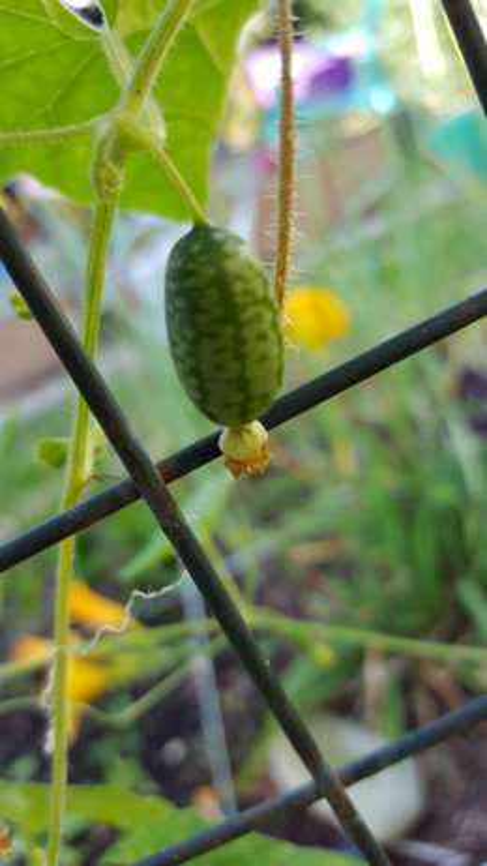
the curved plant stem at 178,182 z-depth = 14.9 cm
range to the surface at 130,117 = 14.9 cm
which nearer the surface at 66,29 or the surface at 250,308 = the surface at 250,308
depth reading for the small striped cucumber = 14.7 cm
